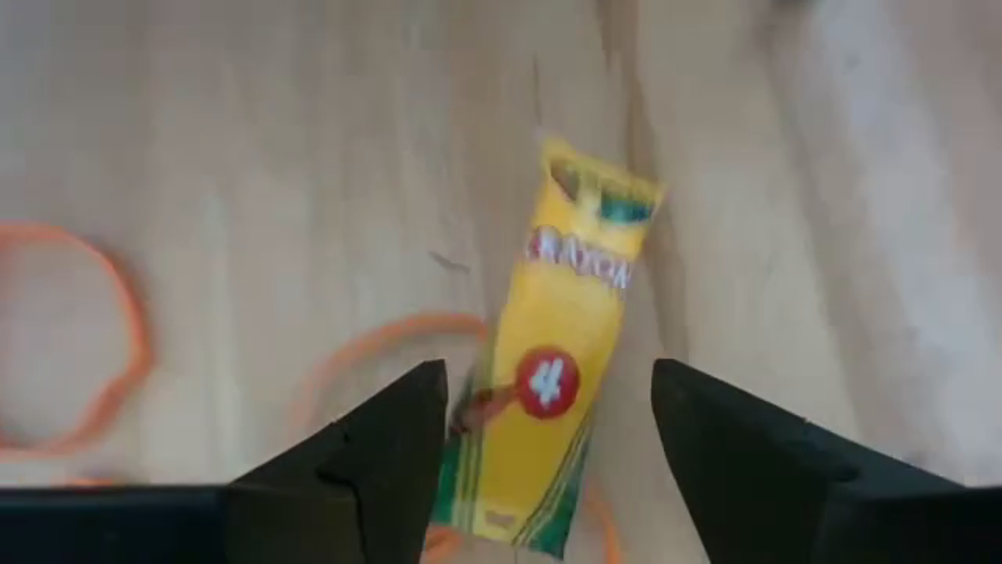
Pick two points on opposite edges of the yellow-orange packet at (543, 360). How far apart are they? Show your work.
Real span ≈ 2.7 cm
Endpoints: (488, 344), (605, 378)
Span in the image = √((605 - 488)² + (378 - 344)²) = 122 px
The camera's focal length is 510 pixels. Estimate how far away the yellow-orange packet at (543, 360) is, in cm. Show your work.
Depth = focal length · real span / span in the image = 510 · 2.7 / 122 = 11.3 cm
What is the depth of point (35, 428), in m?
0.14
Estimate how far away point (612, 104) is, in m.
0.16
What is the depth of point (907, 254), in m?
0.15
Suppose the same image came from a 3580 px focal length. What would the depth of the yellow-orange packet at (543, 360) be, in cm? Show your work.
Depth = focal length · real span / span in the image = 3580 · 2.7 / 122 = 79.2 cm
